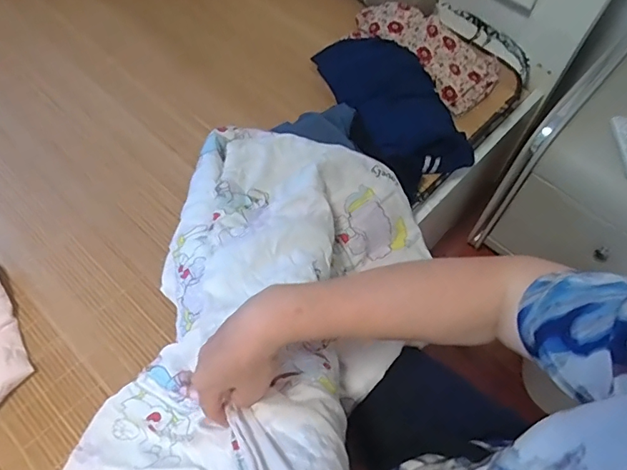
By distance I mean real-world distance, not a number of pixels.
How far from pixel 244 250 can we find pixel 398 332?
11.69 inches

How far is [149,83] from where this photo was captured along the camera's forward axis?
1016mm

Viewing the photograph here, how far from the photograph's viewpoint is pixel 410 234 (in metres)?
0.83

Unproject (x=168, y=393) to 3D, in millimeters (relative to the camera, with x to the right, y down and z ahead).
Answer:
(-181, 198, 616)

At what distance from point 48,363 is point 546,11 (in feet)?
3.98

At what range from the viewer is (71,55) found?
1.05 metres

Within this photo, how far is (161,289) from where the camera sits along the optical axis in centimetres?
76.2

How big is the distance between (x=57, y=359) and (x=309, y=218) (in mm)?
417

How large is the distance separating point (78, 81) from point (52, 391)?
2.064 feet

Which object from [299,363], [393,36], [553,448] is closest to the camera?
[553,448]

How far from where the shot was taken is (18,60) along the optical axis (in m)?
1.04

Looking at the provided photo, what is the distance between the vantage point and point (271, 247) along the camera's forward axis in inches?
25.61

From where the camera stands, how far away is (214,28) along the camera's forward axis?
108.9 centimetres

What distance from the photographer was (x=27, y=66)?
1032mm

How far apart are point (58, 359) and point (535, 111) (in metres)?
1.16

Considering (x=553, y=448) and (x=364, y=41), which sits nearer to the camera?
(x=553, y=448)

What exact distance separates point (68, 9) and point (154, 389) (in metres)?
0.93

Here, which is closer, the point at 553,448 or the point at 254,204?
the point at 553,448

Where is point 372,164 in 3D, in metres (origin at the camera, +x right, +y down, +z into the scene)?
(0.101, -0.120, 0.828)

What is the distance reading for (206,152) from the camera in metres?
0.82

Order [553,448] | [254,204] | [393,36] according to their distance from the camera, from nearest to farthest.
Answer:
[553,448] → [254,204] → [393,36]

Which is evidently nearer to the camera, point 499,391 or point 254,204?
point 499,391

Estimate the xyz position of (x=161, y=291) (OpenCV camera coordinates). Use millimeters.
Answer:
(-233, 86, 760)
